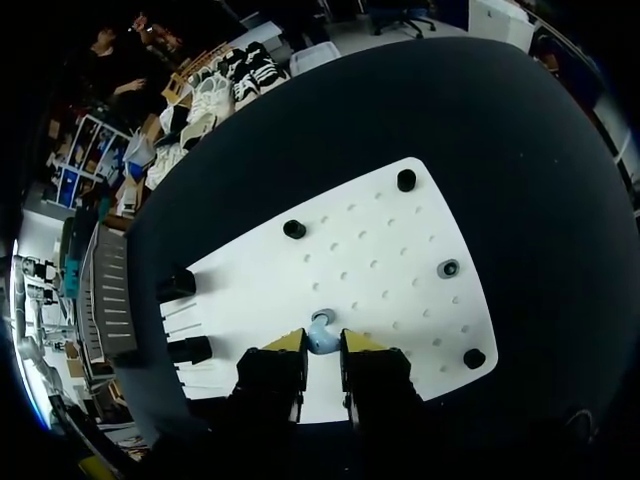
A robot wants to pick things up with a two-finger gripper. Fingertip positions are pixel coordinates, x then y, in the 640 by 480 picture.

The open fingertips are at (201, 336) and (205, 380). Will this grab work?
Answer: No

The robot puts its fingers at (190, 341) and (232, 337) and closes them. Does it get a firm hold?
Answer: Yes

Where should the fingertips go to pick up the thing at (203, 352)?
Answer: [[207, 321], [211, 369]]

